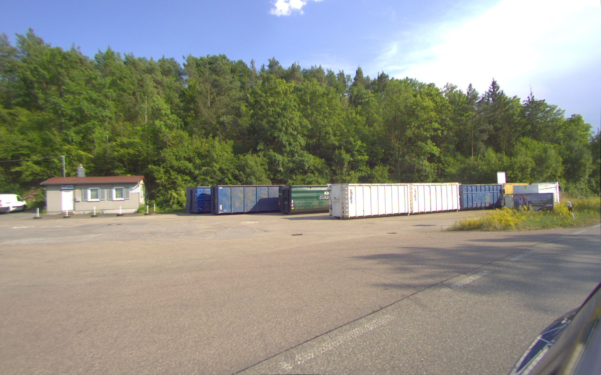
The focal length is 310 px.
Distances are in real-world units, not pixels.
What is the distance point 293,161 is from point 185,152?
16.9m

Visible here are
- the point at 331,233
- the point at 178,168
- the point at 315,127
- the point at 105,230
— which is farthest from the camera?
the point at 315,127

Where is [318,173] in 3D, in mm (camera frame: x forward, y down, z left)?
(44473, -1470, -3165)

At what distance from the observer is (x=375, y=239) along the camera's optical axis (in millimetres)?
11634

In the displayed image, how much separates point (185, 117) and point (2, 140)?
22.6 metres

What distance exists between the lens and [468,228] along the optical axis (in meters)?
14.0

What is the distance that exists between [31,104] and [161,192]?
2801cm

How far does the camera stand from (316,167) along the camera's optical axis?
45502mm

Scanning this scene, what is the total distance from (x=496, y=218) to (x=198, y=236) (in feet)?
44.7

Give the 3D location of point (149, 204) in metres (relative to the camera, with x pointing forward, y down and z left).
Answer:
(34.30, 2.17, 16.19)

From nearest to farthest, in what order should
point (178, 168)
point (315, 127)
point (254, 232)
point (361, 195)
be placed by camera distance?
point (254, 232)
point (361, 195)
point (178, 168)
point (315, 127)

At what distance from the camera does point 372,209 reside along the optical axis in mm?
23397

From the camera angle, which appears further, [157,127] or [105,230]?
[157,127]

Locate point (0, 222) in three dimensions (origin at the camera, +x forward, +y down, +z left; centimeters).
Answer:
(2426, 292, 2312)

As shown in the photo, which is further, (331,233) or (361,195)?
(361,195)

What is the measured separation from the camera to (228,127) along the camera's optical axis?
47.6m

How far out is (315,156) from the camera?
44.8 m

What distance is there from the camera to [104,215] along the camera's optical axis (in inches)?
1164

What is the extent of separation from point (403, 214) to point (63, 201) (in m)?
32.7

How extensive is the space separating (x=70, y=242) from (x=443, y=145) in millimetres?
52089

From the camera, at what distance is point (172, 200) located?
110 feet

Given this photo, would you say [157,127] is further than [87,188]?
Yes

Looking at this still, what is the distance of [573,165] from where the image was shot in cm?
4164
